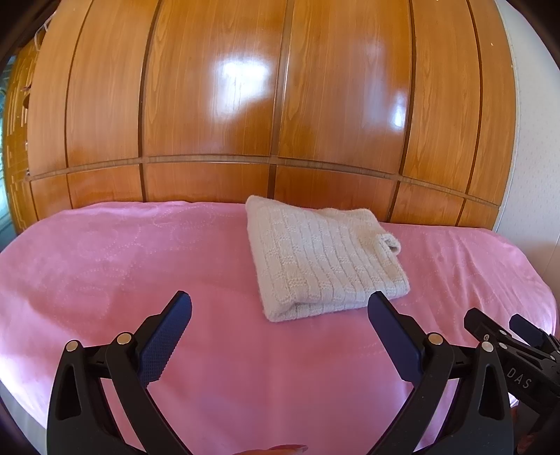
Need depth of the pink bedspread near (x=123, y=266) from the camera.
Answer: 12.0 inches.
Say which is nearer to the lens: the wooden panelling near (x=245, y=105) or the spot at pixel (x=310, y=240).
Answer: The spot at pixel (x=310, y=240).
Does the spot at pixel (x=311, y=256) lie farther from the camera than the spot at pixel (x=357, y=81)? (yes/no)
Answer: No.
Please report the distance between the lens and the cream knit garment near (x=324, y=259).
Answer: 11.5 inches.
Hey, which is nearer the camera, the spot at pixel (x=343, y=297) or the spot at pixel (x=95, y=220)?
Answer: The spot at pixel (x=343, y=297).
In this picture, how far from the camera is the spot at pixel (x=406, y=387)?
Answer: 6.8 inches.
So how far is the wooden panelling near (x=245, y=105) from the pink bedspread near (x=123, y=266)?
Answer: 18.1 inches.
